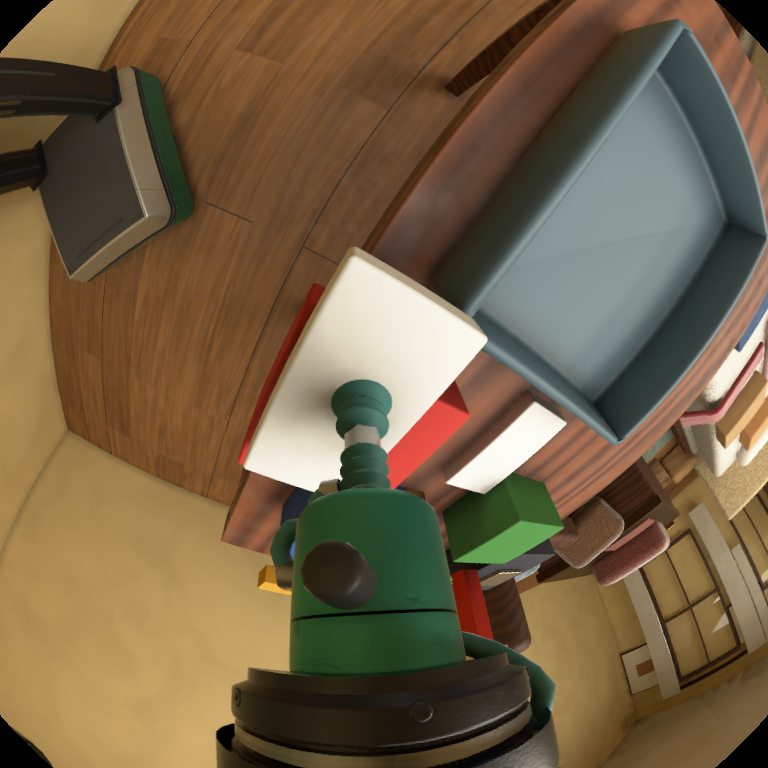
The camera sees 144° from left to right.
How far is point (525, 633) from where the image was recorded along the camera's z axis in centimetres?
59.5

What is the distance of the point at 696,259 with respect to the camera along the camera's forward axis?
0.163m

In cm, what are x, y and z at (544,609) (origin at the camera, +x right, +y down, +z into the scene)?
(173.6, 243.9, 235.0)

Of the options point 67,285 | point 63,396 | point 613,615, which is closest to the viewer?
point 67,285

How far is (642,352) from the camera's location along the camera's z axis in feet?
0.714

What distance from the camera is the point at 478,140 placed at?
13.0 cm

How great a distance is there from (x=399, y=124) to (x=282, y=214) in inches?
17.41

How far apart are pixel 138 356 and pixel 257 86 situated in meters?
1.120

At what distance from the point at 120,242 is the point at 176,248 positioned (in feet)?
0.829

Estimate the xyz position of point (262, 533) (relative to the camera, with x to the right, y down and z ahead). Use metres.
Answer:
(-0.169, 0.208, 0.367)

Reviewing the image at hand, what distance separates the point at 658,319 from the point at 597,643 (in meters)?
4.606

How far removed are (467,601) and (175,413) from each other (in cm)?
142.1

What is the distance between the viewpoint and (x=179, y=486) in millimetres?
1561

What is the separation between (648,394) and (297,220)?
933 millimetres

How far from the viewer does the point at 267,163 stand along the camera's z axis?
68.7 cm

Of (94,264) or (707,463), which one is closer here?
(94,264)

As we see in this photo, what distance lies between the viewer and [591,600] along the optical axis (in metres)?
2.798

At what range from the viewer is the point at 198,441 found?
1.328m

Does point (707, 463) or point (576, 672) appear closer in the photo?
point (707, 463)

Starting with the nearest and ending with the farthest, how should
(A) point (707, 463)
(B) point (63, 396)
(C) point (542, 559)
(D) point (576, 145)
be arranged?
(D) point (576, 145), (C) point (542, 559), (B) point (63, 396), (A) point (707, 463)

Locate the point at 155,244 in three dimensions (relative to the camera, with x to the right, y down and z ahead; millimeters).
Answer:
(-785, -479, 767)

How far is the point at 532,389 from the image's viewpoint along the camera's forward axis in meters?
0.245

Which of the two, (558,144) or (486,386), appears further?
(486,386)
